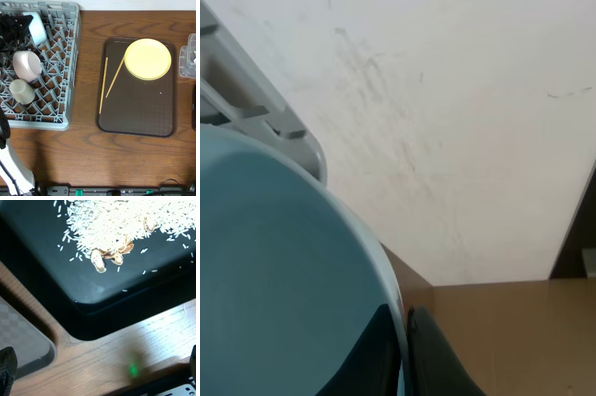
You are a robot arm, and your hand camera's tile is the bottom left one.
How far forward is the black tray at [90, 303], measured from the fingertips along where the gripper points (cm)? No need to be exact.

Around 14 cm forward.

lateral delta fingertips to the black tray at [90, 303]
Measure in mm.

It's 13 mm to the left.

